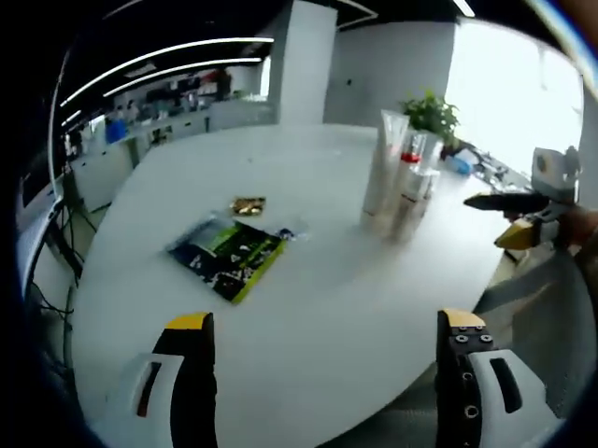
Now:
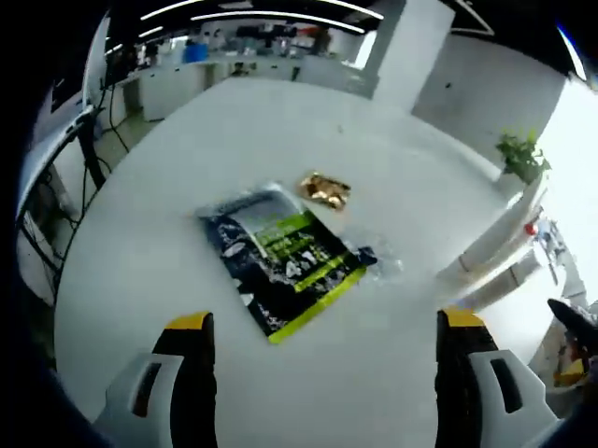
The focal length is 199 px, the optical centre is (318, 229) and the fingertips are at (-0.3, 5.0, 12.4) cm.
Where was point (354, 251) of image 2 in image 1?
[275, 234]
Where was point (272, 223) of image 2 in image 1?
[216, 237]
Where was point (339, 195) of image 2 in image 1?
[257, 206]
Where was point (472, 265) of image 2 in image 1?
[374, 210]
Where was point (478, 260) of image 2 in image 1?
[376, 206]
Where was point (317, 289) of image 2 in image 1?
[255, 263]
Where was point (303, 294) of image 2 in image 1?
[246, 269]
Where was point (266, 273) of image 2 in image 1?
[219, 265]
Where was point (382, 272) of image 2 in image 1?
[300, 239]
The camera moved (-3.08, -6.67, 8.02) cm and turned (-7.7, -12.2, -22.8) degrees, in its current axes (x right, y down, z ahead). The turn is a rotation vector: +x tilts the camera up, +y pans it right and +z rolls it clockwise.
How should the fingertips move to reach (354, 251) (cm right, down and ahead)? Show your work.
Match in image 1: (275, 234)
Lens distortion: small
With the camera's turn undone = (275, 234) rotated by (7.7, 12.2, 22.8) degrees = (323, 199)
Disparity in y = 199 - 251 = -52 px
Pixels from centre = 199 - 229 = -30 px
Depth = (focal length * move down - pixels from centre * move ahead) / disparity = (199 * (-6.67) - (-30) * 8.02) / (-52) = (-1327.33 - (-240.6)) / (-52) = -1086.73 / (-52) = 20.9 cm
Right of the camera = (x - centre x) * depth / focal length = (354 - 318) * 20.9 / 199 = 3.8 cm
Down from the camera = (y - centre y) * depth / focal length = (251 - 229) * 20.9 / 199 = 2.3 cm
From the fingertips = (right, down, depth) - fingertips = (3.8, 2.3, 20.9) - (-0.3, 5.0, 12.4) = (4.1, -2.7, 8.5) cm
Between the fingers? no
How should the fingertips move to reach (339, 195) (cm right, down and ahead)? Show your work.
Match in image 1: (257, 206)
Lens distortion: too large to triangulate
Depth ≈ 26.2 cm
Right of the camera ≈ 2.9 cm
Down from the camera ≈ -4.6 cm
From the fingertips = (right, down, depth) - fingertips = (2.9, -4.6, 26.2) - (-0.3, 5.0, 12.4) = (3.2, -9.6, 13.8) cm
Between the fingers? no
